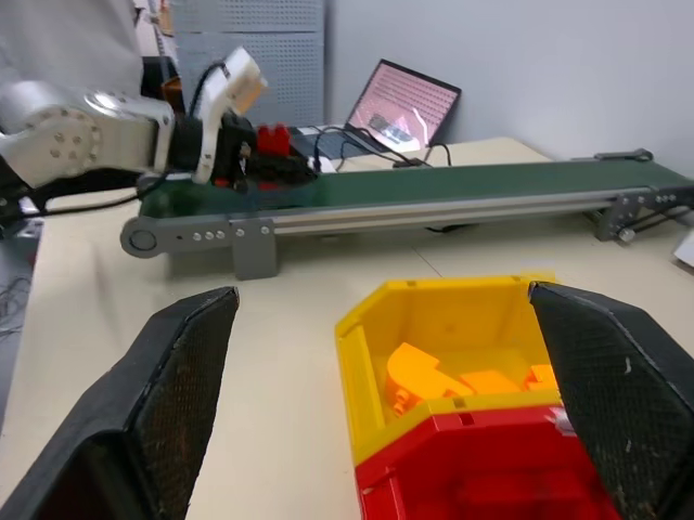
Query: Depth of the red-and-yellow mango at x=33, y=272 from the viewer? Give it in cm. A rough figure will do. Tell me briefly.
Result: I'd need a view that shows the red-and-yellow mango, and this one doesn't.
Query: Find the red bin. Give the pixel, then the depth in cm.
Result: x=487, y=476, 25 cm
